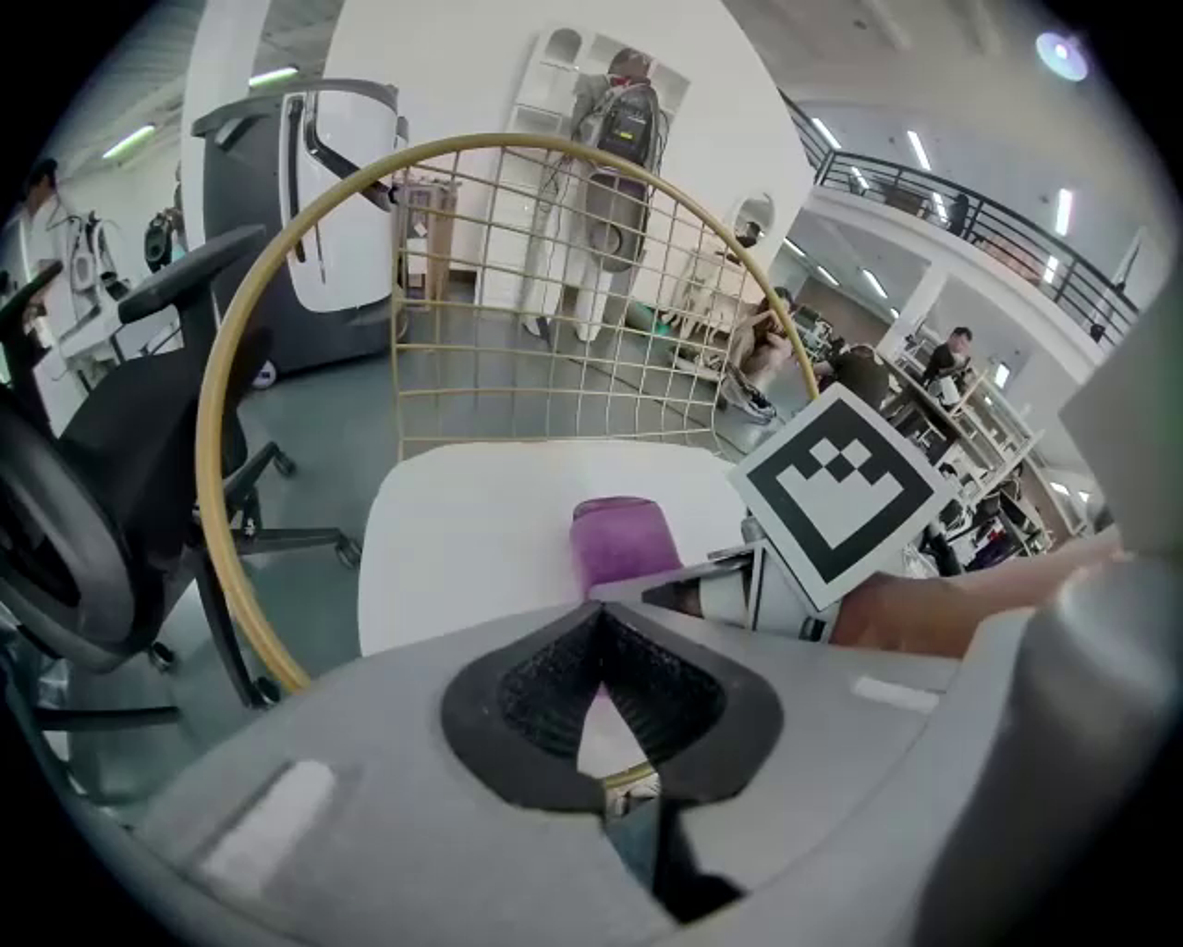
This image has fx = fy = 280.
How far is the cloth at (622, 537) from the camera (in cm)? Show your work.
Real span: about 7.3 cm
Endpoints: (571, 553), (668, 523)
Span in the image = sqrt((668 - 571)^2 + (553 - 523)^2) = 102 px
Depth = focal length * real span / span in the image = 280 * 7.3 / 102 = 20.0 cm
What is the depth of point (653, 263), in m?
1.981
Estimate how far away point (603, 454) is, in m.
0.316
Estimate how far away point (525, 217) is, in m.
1.145
